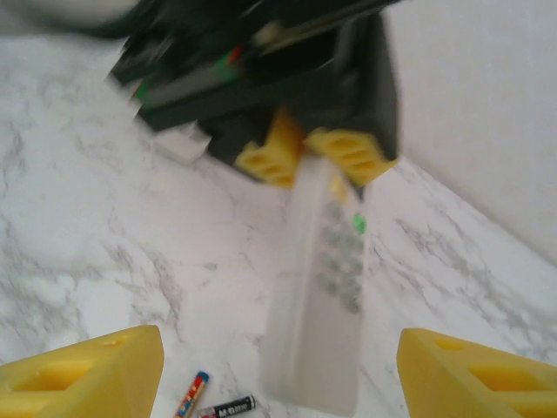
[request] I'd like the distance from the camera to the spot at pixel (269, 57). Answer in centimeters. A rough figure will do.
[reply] about 9 centimeters
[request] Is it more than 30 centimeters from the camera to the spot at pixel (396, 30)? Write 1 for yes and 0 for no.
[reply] 1
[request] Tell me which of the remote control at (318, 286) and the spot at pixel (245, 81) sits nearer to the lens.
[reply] the spot at pixel (245, 81)
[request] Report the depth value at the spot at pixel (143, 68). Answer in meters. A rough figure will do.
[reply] about 0.10 meters
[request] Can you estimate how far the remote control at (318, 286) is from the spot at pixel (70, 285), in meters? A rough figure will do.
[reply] about 0.25 meters
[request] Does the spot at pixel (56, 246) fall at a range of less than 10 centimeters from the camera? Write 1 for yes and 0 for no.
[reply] 0
